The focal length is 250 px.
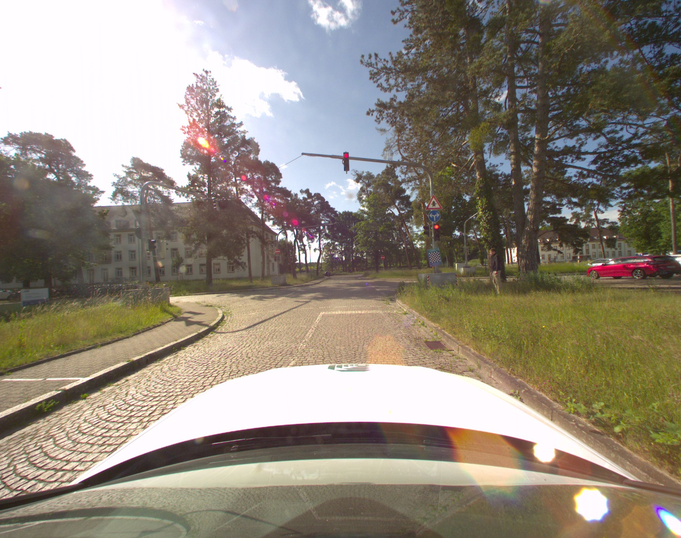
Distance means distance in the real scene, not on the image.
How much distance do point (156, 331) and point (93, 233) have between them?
3014 centimetres

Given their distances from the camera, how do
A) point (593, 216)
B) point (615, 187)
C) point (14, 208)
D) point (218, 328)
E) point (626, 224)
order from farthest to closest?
point (626, 224), point (593, 216), point (14, 208), point (615, 187), point (218, 328)

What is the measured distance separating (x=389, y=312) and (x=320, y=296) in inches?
264

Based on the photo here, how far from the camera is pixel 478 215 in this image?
13.4 meters

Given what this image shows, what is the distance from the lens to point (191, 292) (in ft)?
78.9

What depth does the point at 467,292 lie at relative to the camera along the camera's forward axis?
10.00m

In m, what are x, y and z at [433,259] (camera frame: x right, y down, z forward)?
(15.18, -1.41, 43.99)

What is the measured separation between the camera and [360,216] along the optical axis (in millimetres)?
42803

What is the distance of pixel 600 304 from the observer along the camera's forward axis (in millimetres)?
6067

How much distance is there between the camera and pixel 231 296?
736 inches

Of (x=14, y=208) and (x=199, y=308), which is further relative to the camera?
(x=14, y=208)

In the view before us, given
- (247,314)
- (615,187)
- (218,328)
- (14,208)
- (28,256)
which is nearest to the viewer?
(218,328)

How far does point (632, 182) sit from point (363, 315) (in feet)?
47.9

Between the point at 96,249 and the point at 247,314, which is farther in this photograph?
the point at 96,249

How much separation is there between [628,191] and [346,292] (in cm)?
1528

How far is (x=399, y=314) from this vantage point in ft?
28.7

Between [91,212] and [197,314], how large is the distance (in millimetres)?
28575

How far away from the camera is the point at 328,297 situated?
1446 cm

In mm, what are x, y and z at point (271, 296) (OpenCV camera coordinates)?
(-4964, 1920, 17169)

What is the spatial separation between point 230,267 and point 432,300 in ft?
179

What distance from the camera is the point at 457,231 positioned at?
44.0 meters

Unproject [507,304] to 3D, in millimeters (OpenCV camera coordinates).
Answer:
(4525, 1014, 7112)

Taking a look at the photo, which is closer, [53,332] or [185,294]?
[53,332]
